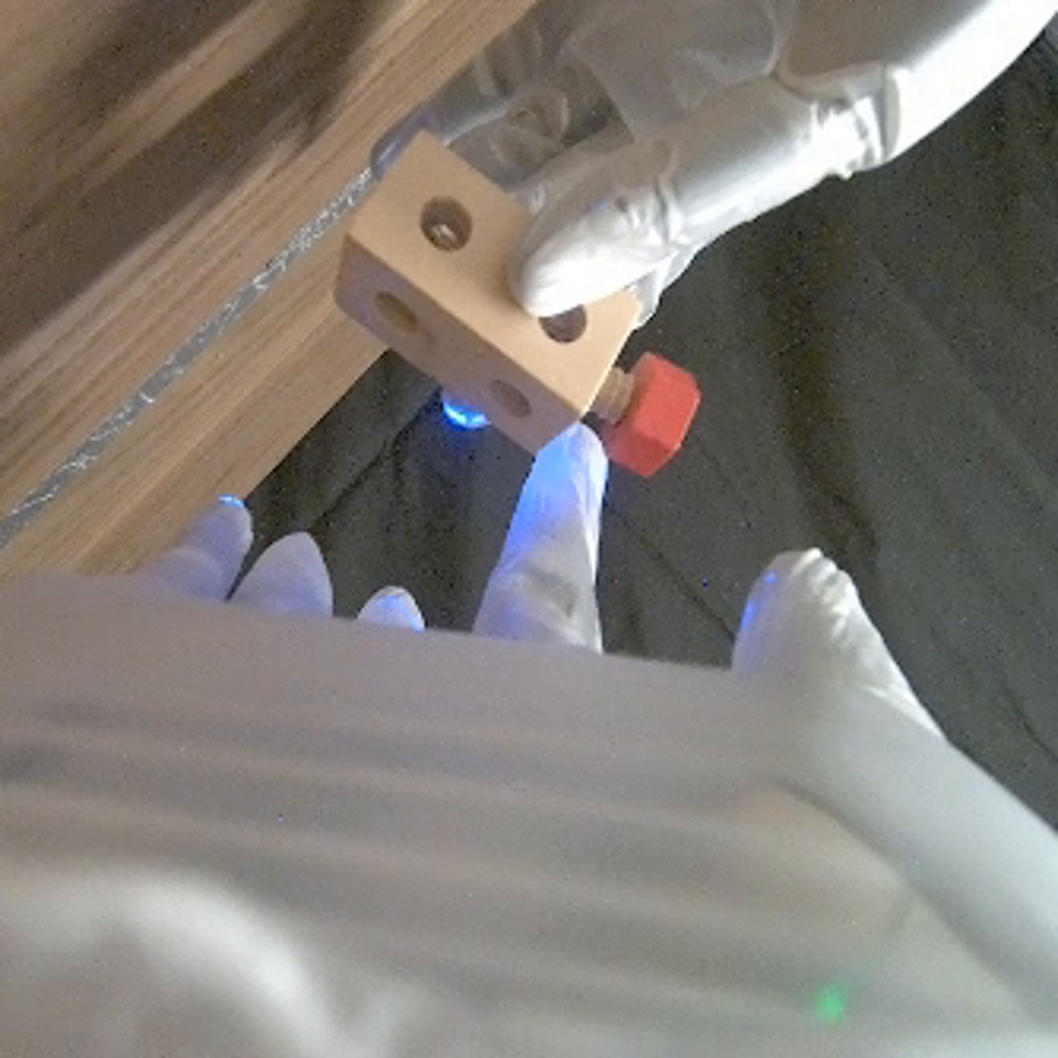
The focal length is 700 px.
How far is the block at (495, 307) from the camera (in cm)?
14.8
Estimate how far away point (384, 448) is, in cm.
57.0
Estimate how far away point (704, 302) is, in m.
0.658
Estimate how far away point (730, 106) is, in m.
0.148
